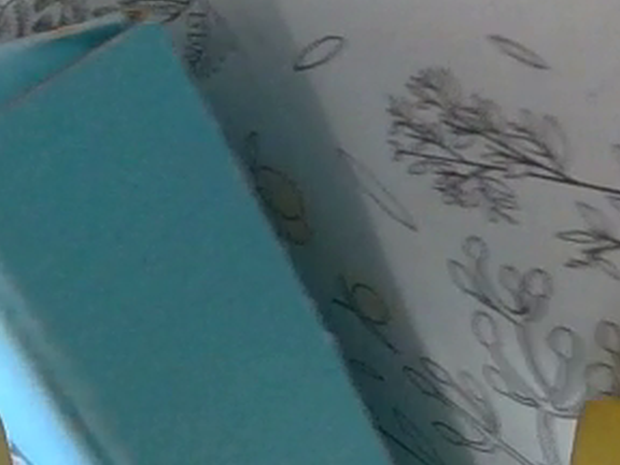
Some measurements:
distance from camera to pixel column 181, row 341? 97mm.
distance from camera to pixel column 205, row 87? 124mm.
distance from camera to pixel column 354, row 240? 119mm.
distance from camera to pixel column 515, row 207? 92mm.
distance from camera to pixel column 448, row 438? 131mm.
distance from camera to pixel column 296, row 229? 128mm.
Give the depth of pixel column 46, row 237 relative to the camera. 86mm.
